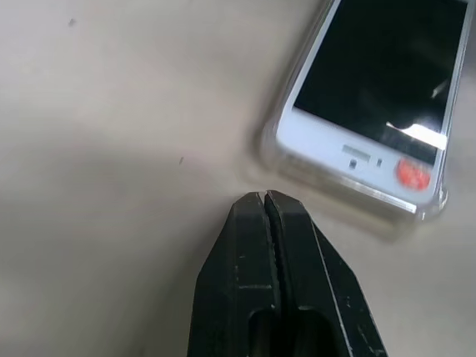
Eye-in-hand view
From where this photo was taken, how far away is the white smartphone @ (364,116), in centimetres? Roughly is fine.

The white smartphone @ (364,116) sits about 11 cm away.

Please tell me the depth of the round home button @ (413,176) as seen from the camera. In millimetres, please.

Around 105 mm.

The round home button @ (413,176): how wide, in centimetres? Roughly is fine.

1 cm wide.

